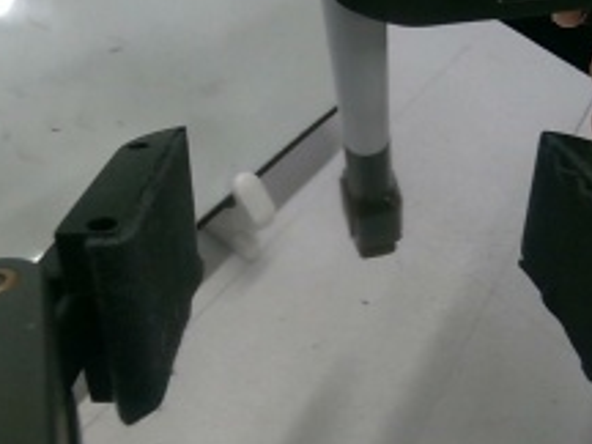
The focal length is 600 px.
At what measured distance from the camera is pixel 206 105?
0.222 m

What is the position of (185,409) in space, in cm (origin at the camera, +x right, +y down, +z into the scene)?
(-3.8, 6.4, 20.5)

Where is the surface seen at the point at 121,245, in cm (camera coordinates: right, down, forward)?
(-2.3, 0.3, 8.0)

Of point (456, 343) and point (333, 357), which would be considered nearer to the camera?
point (333, 357)

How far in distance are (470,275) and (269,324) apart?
10.5cm

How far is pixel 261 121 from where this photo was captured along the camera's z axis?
0.242m

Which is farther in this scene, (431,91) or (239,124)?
(431,91)

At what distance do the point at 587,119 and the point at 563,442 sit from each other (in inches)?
9.79

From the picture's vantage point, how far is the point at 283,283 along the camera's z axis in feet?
0.813

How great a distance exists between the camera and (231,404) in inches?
8.26

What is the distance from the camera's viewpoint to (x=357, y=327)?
0.801ft

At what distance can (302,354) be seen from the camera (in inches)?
9.04

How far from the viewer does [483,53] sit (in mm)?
415

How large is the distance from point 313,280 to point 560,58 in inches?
12.36

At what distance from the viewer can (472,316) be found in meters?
0.265

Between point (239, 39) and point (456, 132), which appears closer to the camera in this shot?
point (239, 39)

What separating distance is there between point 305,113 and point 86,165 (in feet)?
0.350
